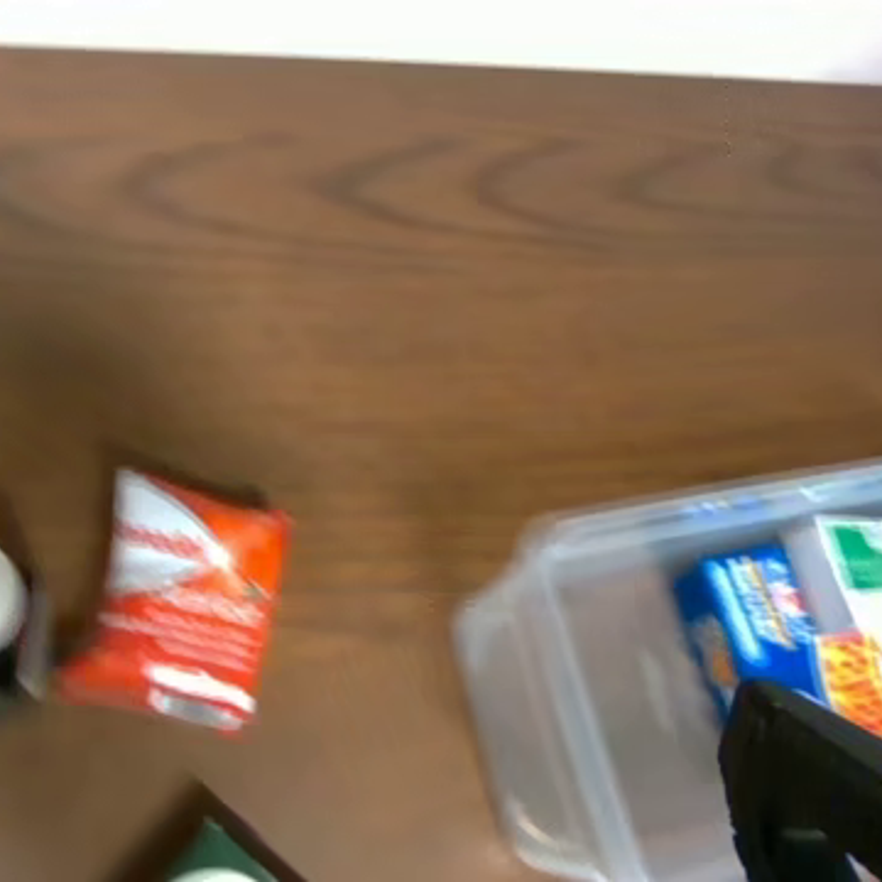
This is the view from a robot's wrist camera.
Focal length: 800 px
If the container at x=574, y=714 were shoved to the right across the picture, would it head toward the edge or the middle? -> the edge
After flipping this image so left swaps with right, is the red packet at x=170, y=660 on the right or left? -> right
